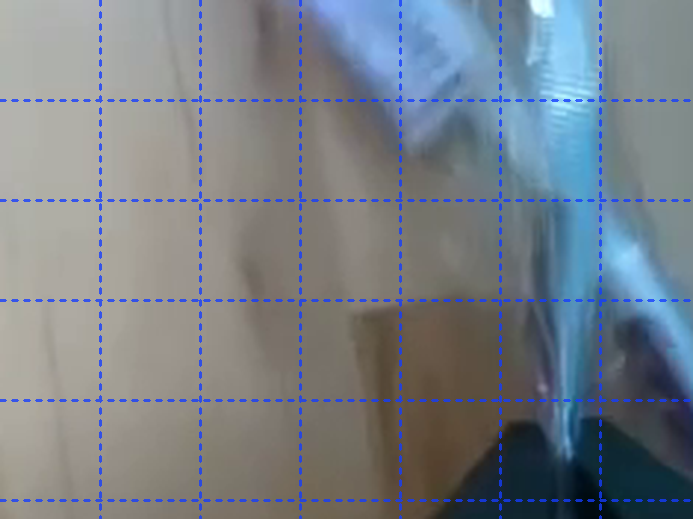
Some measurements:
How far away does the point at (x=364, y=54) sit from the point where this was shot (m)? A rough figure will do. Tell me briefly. The point at (x=364, y=54) sits about 0.13 m away.
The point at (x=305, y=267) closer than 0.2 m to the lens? Yes.
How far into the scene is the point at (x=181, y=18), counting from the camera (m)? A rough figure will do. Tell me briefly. I'd estimate 0.13 m.
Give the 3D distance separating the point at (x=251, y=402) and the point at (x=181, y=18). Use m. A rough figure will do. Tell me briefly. Looks like 0.05 m.
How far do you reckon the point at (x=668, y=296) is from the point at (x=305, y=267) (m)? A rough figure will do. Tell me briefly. About 0.05 m, straight-line.
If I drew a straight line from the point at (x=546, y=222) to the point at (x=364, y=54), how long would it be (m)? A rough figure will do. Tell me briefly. Around 0.03 m, point to point.
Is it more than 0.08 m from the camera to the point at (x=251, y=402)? Yes.
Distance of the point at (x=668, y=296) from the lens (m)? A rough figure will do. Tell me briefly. 0.13 m or so.
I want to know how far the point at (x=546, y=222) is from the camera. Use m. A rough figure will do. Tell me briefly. The point at (x=546, y=222) sits about 0.13 m away.
